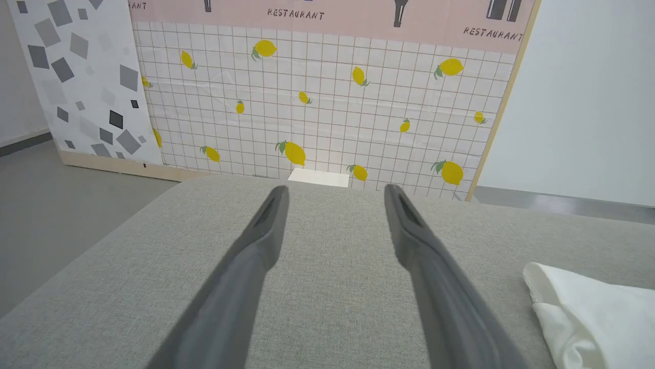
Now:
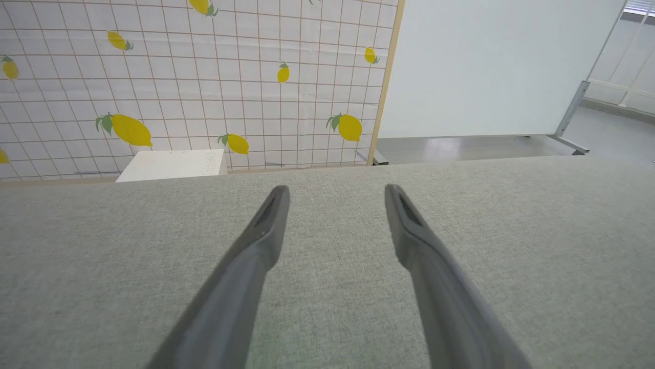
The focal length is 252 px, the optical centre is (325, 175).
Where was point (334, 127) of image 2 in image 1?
[438, 170]
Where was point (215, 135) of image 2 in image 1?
[346, 164]
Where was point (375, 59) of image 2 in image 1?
[483, 120]
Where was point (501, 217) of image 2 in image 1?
[550, 240]
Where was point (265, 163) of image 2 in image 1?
[375, 190]
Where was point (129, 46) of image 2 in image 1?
[309, 101]
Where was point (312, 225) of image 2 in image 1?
[433, 219]
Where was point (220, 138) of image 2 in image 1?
[348, 167]
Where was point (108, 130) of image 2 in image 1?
[281, 151]
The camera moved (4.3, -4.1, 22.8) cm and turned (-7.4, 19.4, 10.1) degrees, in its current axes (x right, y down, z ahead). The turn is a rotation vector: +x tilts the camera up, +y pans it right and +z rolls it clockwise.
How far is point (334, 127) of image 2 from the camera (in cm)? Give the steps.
Match in image 1: (438, 170)
Lens distortion: small
Corrected for the turn = (438, 170) rotated by (7.4, -19.4, -10.1) degrees = (342, 128)
Disparity in x = 342 - 334 = 8 px, too small to triangulate
Depth ≈ 77.7 cm
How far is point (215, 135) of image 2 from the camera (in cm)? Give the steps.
Match in image 1: (346, 164)
Lens distortion: small
Corrected for the turn = (346, 164) rotated by (7.4, -19.4, -10.1) degrees = (254, 134)
Disparity in x = 254 - 215 = 39 px
Pixels from centre = 254 - 325 = -71 px
Depth = (focal length × move right - pixels from centre × move ahead) / disparity = (252 × 4.3 - (-71) × 22.8) / 39 = (1083.6 - (-1618.8)) / 39 = 2702.4 / 39 = 69.3 cm
